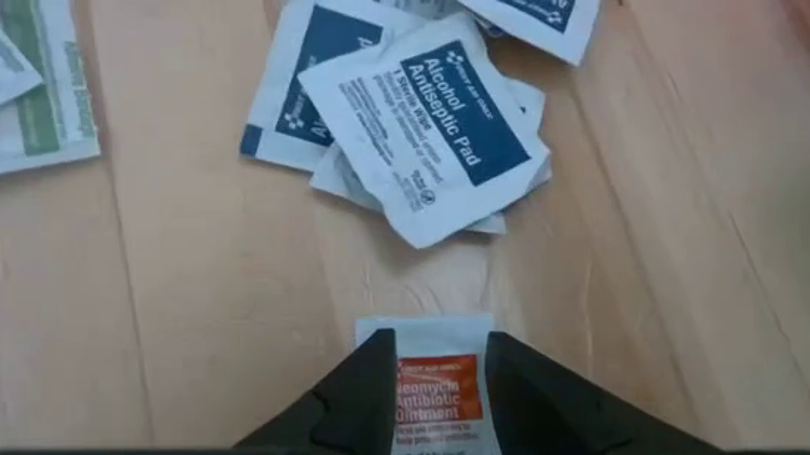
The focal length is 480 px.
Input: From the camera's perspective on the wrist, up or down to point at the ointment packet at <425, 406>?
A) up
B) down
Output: B) down
